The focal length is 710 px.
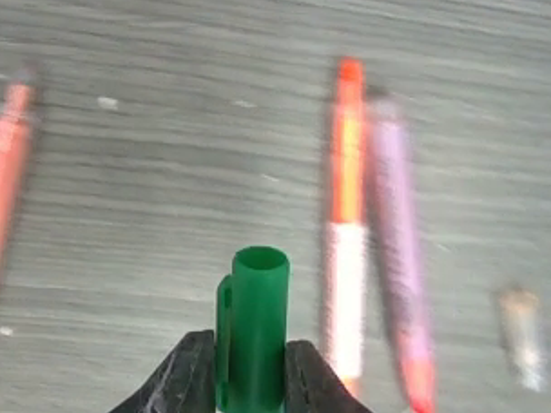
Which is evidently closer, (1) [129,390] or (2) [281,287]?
(2) [281,287]

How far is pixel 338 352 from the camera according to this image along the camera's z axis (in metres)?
0.22

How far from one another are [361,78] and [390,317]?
0.236 ft

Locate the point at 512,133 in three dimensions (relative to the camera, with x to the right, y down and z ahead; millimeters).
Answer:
(69, -21, 212)

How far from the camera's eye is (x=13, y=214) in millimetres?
190

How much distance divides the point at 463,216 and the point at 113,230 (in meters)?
0.10

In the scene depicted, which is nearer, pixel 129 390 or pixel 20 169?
pixel 20 169

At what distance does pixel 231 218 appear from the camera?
0.20m

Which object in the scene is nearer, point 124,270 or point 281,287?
point 281,287

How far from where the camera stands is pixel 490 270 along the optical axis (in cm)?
22.3

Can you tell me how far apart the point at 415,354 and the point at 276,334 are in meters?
0.09

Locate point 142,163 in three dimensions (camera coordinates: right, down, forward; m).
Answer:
(-0.037, -0.011, 0.196)

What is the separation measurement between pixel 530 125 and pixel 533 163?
12 mm

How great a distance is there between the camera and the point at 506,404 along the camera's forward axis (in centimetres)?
23.9

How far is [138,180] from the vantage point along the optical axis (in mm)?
197

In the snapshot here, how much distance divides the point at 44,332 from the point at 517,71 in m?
0.16

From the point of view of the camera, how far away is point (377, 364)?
0.23 m

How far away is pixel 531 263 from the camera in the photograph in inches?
8.87

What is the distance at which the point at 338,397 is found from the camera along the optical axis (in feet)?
0.34

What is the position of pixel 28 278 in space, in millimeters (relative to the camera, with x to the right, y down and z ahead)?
(-70, 20, 198)

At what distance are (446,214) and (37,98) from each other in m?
0.12

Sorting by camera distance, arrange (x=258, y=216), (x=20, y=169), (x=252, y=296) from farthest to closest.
(x=258, y=216) → (x=20, y=169) → (x=252, y=296)

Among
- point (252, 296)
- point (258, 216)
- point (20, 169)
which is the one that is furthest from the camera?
point (258, 216)
